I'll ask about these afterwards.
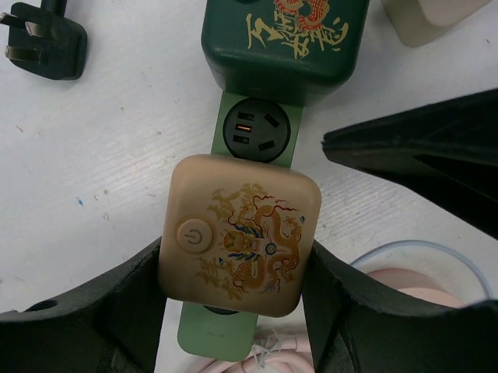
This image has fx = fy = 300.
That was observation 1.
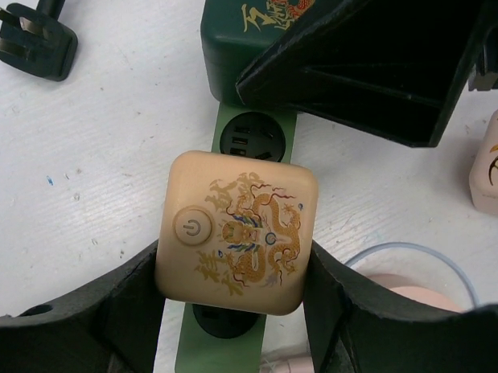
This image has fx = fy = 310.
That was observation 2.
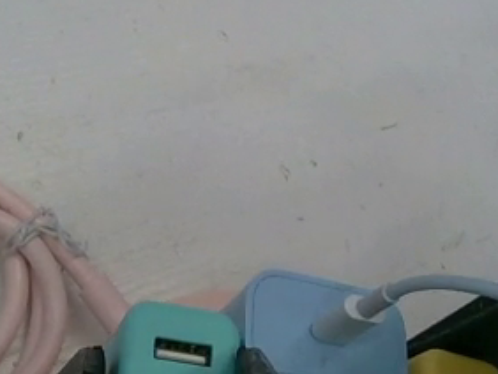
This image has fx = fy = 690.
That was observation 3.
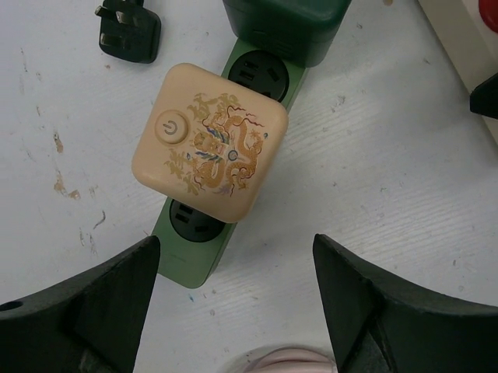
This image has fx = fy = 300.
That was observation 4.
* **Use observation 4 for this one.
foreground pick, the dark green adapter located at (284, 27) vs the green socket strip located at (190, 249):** The dark green adapter.
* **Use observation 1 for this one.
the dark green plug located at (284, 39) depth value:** 10.6cm.
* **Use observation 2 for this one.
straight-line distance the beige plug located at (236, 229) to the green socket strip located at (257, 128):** 6.6cm.
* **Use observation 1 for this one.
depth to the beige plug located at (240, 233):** 11.1cm.
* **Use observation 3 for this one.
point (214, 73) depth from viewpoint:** 28.1cm.
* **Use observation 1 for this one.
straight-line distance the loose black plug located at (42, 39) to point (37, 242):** 12.7cm.
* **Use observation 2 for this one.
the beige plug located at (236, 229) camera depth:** 11.3cm.
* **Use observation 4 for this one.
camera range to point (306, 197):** 21.3cm.
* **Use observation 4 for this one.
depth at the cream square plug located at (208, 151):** 12.6cm.
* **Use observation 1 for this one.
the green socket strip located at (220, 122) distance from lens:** 15.7cm.
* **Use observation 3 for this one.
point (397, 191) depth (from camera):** 29.5cm.
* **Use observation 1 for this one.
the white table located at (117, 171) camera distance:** 19.7cm.
